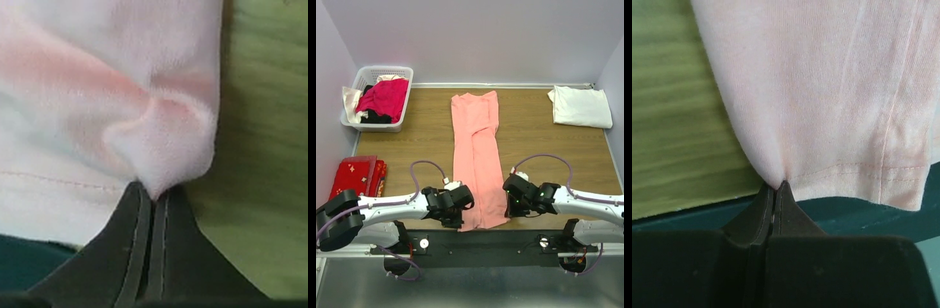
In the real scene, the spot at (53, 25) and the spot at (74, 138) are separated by 1.2 inches, point to point.
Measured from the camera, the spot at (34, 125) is 6.2 inches away.
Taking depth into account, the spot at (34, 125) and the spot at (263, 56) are 2.5 inches apart.
